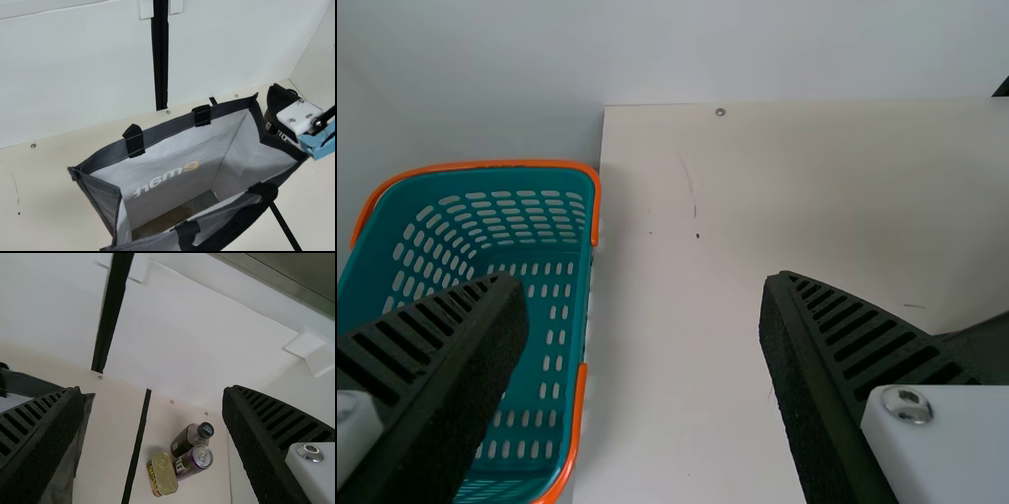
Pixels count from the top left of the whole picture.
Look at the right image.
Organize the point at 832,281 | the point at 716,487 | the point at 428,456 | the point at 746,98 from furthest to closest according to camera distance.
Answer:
the point at 746,98, the point at 832,281, the point at 716,487, the point at 428,456

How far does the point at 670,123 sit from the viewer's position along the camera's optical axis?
568mm

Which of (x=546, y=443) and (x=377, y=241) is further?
(x=546, y=443)

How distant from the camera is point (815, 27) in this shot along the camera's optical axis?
486 mm

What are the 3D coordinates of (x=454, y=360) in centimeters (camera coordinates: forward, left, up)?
(8.2, 4.4, -2.3)

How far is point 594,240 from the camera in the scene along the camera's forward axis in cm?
42.6

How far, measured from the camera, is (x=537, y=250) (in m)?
0.603

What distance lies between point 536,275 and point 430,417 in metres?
0.541

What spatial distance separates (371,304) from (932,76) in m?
0.728

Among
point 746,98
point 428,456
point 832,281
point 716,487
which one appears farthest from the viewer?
point 746,98

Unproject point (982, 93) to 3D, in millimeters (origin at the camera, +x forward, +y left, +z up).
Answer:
(577, -442, 217)

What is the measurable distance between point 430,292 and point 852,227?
515 millimetres

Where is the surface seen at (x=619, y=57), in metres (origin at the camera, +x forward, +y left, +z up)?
(0.514, 0.067, 0.237)

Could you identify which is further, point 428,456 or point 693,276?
point 693,276

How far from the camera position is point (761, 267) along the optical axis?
472 mm

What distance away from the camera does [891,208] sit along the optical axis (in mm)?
503

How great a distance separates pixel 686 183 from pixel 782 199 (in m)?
0.122

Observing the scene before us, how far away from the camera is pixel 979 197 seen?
0.507 meters

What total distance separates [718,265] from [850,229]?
16.7 cm

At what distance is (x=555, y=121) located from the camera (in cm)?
60.4

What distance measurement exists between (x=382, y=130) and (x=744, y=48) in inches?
19.44

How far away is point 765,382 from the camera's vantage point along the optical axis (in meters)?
0.416

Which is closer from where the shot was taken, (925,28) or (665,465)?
(665,465)
